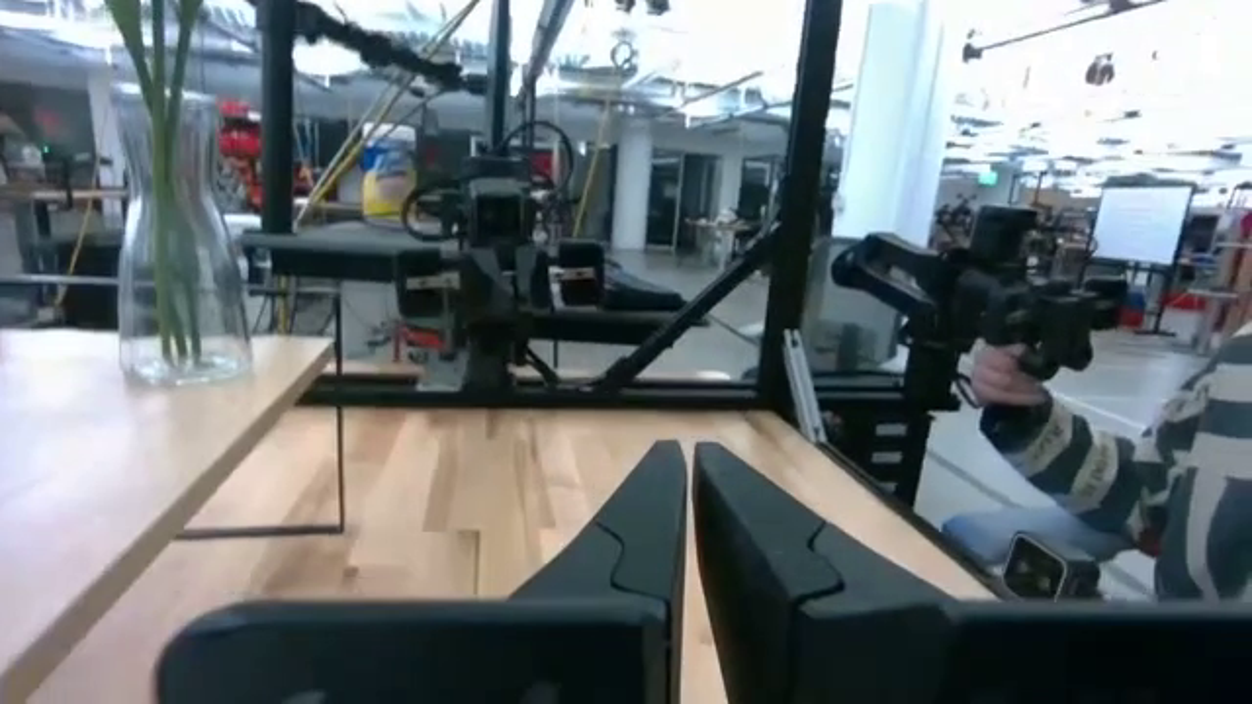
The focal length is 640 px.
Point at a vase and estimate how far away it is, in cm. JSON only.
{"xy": [180, 284], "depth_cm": 31.1}
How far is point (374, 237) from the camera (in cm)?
103.5
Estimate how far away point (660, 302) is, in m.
1.029
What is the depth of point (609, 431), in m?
0.688
